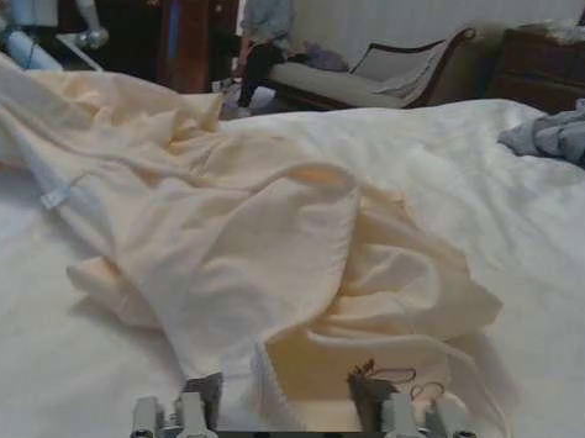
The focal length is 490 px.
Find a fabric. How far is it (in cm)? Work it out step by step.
Position in the image: (269, 4)
Endpoints: (244, 13), (292, 16)
Apparent size = sqrt((292 - 244)^2 + (16 - 13)^2) = 48 px
Real size ≈ 37.5 cm
Distance from the camera = focal length * real size / apparent size = 490 * 37.5 / 48 = 382.8 cm
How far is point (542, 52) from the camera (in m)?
2.634
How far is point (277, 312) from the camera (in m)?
0.269
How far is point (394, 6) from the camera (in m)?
3.669
